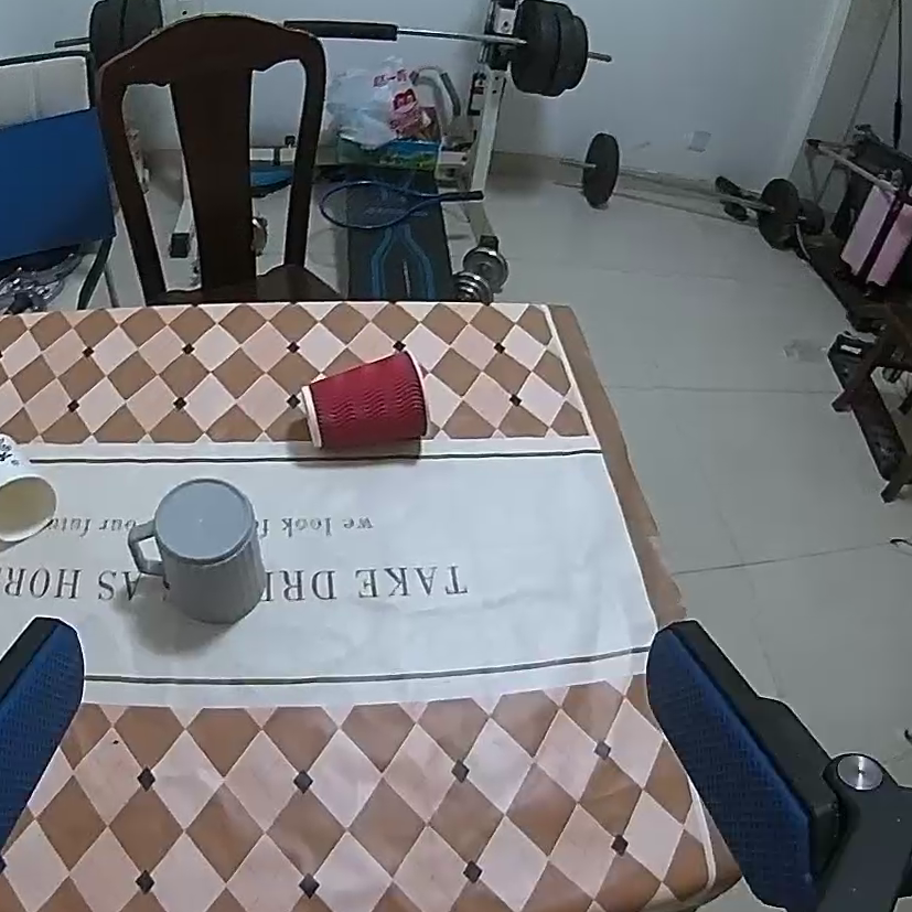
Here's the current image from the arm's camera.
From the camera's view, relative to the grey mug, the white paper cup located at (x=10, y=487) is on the left.
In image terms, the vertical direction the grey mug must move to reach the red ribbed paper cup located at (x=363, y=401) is up.
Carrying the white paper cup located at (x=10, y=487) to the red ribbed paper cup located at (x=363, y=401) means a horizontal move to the right in the frame.
